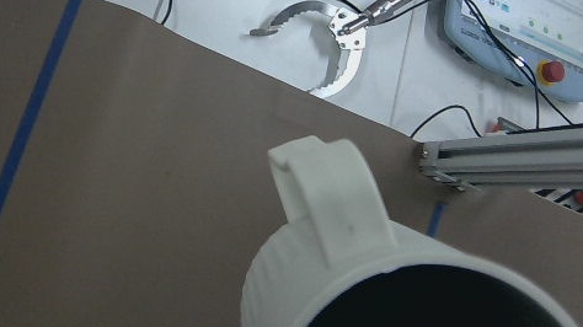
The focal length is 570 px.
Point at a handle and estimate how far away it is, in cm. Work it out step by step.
Pixel: (325, 183)
Edge pixels: (310, 136), (350, 255)
Size in the image = sqrt((350 - 310)**2 + (255 - 136)**2) = 126 px
Actual size ~ 3.8 cm
Depth = focal length * actual size / size in the image = 570 * 3.8 / 126 = 17.2 cm
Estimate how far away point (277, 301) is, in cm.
17.2
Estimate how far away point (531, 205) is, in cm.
63.3
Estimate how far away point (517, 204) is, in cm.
62.5
